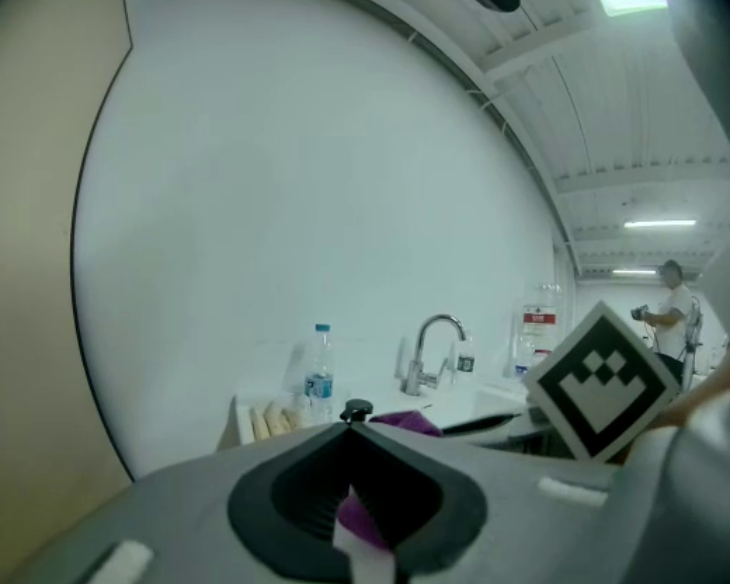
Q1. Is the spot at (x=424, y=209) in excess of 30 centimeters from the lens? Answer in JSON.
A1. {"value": true}

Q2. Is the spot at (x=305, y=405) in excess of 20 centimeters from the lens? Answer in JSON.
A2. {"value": true}

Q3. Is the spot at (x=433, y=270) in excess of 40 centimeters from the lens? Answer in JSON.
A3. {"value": true}

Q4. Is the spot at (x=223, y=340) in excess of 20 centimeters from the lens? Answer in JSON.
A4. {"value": true}

